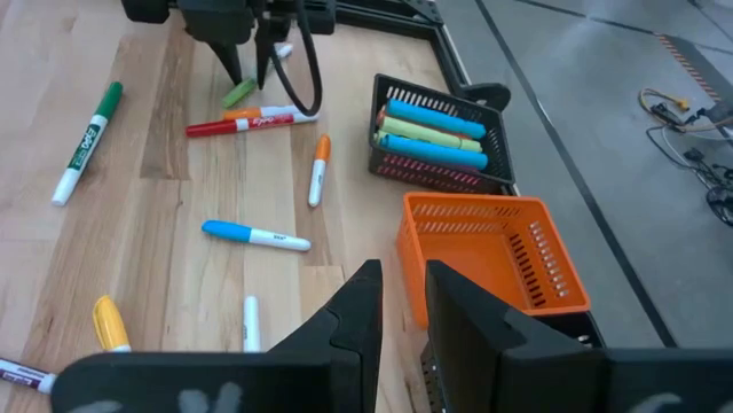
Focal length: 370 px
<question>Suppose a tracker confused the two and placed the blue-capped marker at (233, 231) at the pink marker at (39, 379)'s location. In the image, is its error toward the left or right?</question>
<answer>left</answer>
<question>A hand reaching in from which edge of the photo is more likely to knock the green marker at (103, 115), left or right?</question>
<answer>left</answer>
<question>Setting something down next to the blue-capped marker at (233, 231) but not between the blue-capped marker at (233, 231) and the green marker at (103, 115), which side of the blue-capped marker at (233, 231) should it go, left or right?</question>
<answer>right</answer>
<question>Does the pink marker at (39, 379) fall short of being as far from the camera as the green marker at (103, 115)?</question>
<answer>yes</answer>
